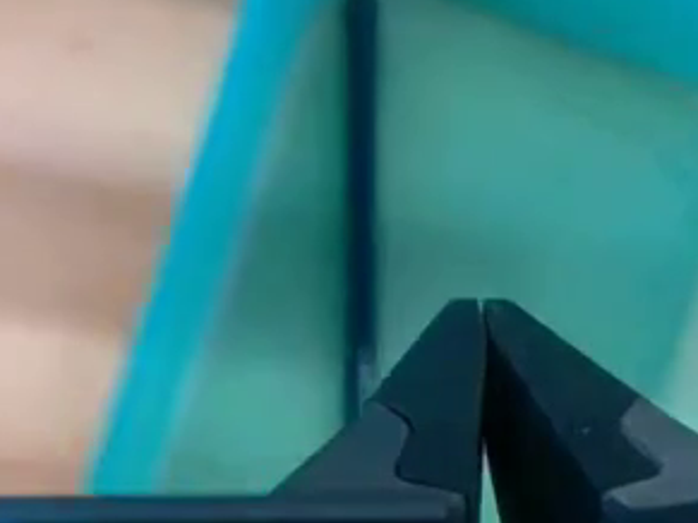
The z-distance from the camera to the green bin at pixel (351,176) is 6.8 inches.
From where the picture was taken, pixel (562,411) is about 2.8 inches away.
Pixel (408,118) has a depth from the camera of 6.8 inches.
